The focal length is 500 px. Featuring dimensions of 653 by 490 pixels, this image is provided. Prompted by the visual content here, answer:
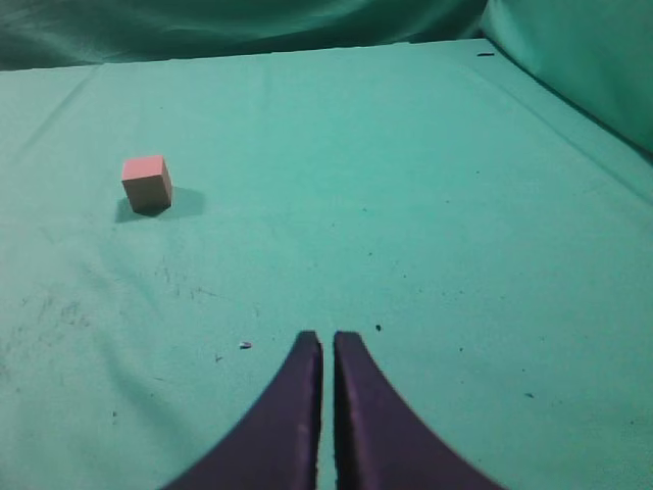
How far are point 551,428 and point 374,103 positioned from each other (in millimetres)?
387

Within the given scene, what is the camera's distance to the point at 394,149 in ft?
1.514

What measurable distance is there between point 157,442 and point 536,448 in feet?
0.583

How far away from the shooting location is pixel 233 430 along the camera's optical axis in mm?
75

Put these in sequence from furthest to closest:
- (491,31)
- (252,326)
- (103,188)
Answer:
1. (491,31)
2. (103,188)
3. (252,326)

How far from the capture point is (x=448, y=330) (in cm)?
28.8

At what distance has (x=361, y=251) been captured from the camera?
0.349 metres

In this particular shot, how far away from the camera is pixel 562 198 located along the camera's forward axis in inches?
15.07

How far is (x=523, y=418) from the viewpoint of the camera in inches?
9.53

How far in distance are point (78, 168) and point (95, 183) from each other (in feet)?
0.130

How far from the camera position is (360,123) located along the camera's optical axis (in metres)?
0.508

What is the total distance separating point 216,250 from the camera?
360mm

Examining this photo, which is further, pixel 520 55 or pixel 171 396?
pixel 520 55

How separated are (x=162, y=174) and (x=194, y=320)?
13.9 centimetres

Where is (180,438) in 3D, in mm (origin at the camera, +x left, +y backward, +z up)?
(72, -246, -103)

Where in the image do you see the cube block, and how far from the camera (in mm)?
(147,182), 392 mm

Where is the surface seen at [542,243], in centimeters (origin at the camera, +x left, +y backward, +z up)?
(-14.6, -34.3, -1.2)

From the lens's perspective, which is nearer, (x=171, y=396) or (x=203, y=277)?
(x=171, y=396)
